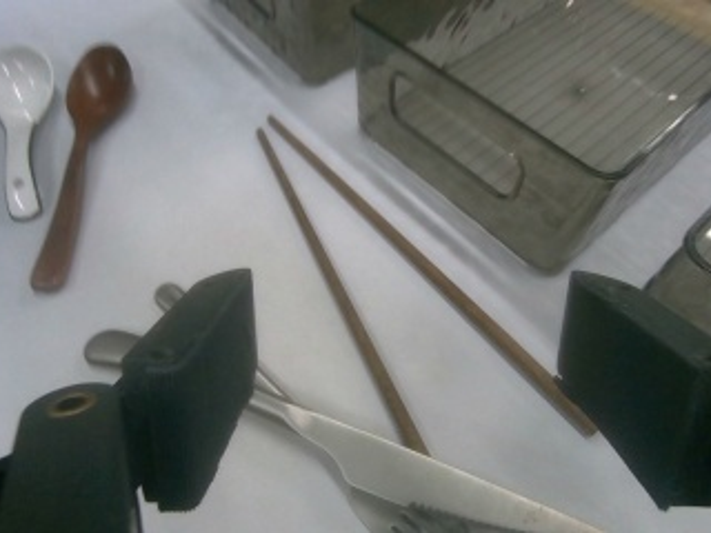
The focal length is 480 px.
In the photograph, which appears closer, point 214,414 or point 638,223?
point 214,414

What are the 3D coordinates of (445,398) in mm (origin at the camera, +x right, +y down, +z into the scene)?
(40, 59, 213)

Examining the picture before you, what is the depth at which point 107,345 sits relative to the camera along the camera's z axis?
0.750 ft

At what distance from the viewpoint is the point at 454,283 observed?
0.24 metres

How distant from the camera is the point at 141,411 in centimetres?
6.6

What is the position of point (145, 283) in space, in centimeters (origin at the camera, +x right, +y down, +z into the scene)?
(-10.8, 0.9, 24.9)

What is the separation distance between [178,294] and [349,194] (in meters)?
0.10

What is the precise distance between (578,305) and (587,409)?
0.066 feet

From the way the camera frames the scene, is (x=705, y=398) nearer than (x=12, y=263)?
Yes

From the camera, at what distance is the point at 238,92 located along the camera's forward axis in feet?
1.05

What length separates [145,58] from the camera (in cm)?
34.3

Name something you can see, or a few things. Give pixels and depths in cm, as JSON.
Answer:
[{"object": "knife", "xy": [416, 467], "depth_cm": 18.3}]

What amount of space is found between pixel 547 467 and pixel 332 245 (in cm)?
14.5

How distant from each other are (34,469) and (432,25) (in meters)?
0.29

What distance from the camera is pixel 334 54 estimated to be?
31.0 cm

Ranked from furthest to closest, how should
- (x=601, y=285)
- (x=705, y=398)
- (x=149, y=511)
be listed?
(x=149, y=511)
(x=601, y=285)
(x=705, y=398)

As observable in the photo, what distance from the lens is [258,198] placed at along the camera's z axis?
0.28 meters

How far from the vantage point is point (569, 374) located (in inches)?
3.81
